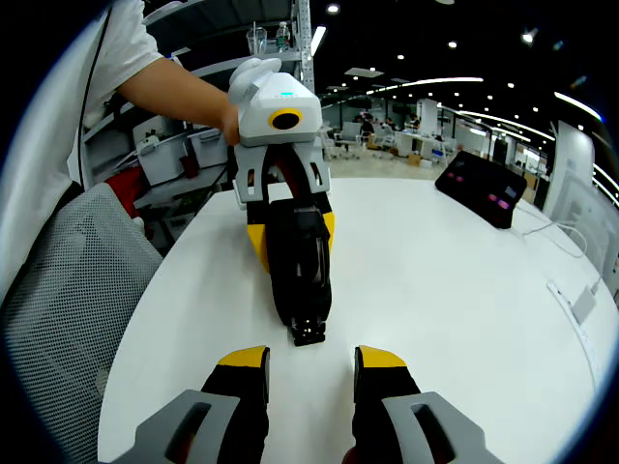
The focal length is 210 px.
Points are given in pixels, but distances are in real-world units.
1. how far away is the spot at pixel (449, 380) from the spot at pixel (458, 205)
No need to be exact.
0.41 m
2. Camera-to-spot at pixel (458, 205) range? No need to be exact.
0.38 m
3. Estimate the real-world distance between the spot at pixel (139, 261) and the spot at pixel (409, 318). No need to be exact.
0.34 m
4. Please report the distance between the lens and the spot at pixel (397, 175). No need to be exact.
2.99 m
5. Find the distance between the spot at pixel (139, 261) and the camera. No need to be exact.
0.22 m
